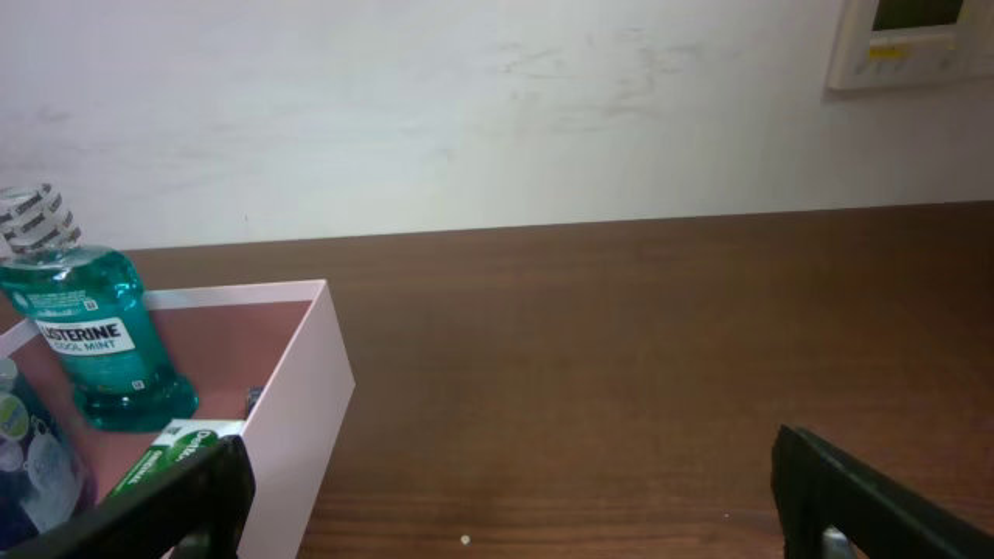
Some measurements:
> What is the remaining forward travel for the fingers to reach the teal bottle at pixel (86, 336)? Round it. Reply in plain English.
The along-axis distance from the fingertips to the teal bottle at pixel (86, 336) works out to 19 centimetres.
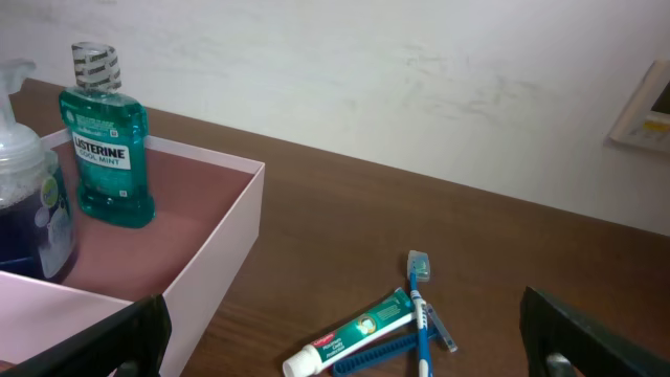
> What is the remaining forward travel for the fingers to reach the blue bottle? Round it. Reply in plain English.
The along-axis distance from the fingertips to the blue bottle works out to 13 centimetres.
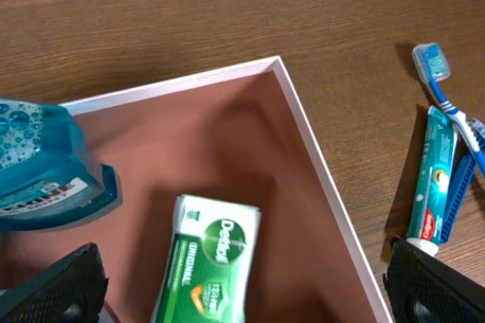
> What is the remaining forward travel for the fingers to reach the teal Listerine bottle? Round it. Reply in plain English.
The along-axis distance from the fingertips to the teal Listerine bottle works out to 3 centimetres.
